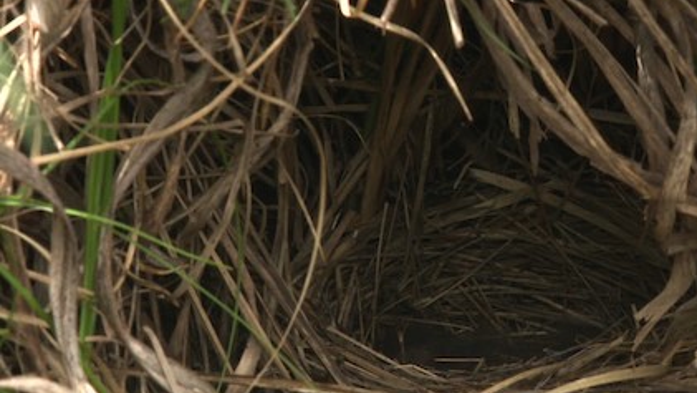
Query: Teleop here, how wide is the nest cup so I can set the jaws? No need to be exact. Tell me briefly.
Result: A gripper closing on the nest cup needs an opening of about 3 inches.
